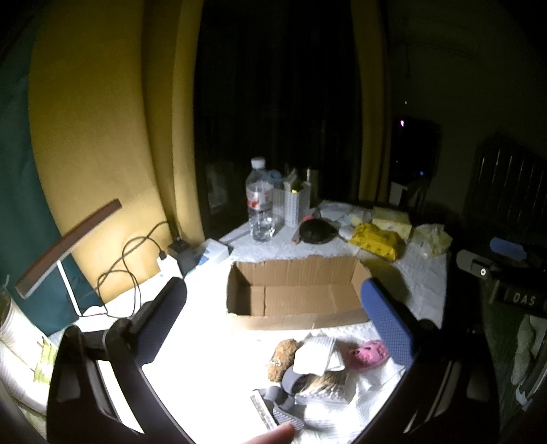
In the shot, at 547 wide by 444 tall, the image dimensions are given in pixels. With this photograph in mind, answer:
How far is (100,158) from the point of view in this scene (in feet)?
0.766

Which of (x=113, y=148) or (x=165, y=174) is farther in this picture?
(x=165, y=174)

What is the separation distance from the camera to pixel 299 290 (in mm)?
424

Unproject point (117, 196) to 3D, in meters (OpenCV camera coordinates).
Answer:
(-0.263, -0.040, 0.285)

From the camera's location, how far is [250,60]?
0.484 m

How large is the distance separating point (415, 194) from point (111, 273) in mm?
1918

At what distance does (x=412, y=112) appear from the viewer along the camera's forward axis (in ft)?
4.882

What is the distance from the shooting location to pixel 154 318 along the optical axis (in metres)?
0.069

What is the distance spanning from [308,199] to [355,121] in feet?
1.626

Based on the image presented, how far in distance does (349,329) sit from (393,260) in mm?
242

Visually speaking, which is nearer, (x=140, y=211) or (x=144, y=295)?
(x=140, y=211)

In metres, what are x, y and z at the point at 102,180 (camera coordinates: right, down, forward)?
(-0.271, -0.063, 0.252)

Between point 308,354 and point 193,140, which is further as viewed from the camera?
point 193,140

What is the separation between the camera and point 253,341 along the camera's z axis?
32.2cm

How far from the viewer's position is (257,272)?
42.1cm

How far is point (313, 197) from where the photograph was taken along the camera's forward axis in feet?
2.338

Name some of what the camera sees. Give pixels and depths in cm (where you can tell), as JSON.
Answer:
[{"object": "white perforated holder", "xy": [296, 205], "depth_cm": 60.8}, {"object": "power block", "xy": [181, 253], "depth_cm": 40.2}, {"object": "water bottle", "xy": [260, 202]}, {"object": "open cardboard box", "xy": [297, 294], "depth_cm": 41.5}, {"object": "pink plush", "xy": [367, 354], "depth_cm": 25.6}, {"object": "desk lamp", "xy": [68, 246]}]

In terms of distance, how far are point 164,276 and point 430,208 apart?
235.0cm
